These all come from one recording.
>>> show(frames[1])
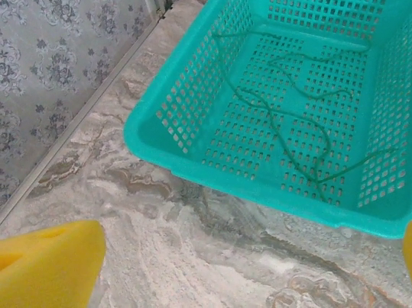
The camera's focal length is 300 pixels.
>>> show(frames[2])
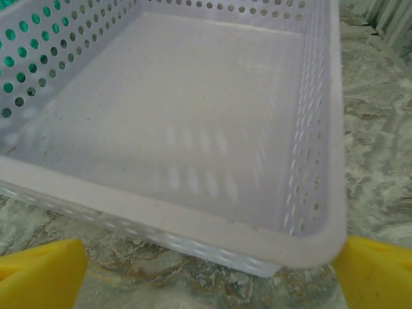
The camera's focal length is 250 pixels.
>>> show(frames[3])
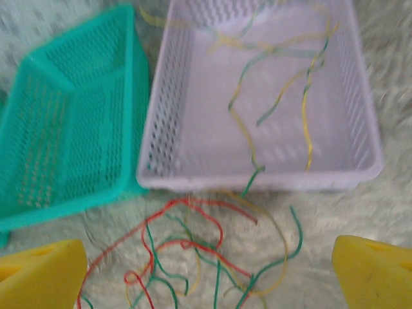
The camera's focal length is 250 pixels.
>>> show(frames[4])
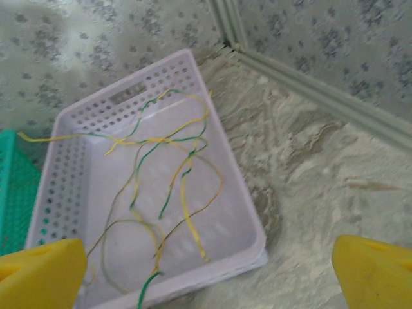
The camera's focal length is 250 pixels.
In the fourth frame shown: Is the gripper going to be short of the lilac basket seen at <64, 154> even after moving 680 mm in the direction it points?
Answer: No.
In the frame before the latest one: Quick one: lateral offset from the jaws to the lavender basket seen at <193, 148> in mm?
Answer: 20 to the left
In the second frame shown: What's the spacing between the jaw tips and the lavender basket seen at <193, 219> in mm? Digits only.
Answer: 13
